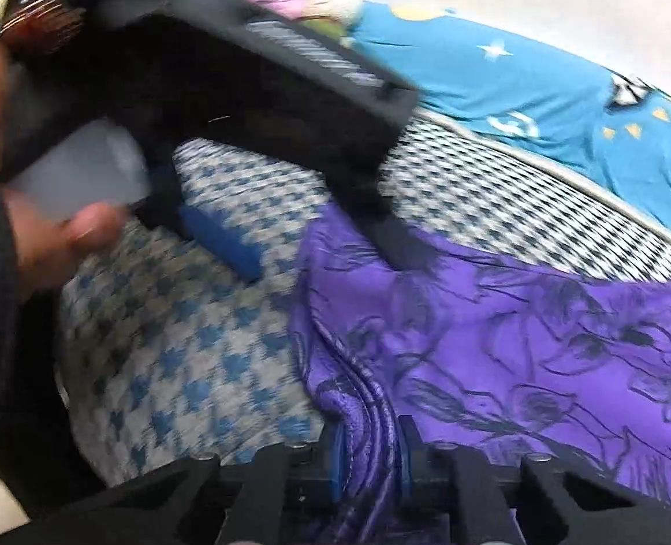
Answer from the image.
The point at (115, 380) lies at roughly 0.17 m from the camera.
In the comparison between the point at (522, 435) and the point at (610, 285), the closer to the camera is the point at (522, 435).
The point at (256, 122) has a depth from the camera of 0.11 m.
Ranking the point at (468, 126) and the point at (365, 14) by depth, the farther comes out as the point at (365, 14).
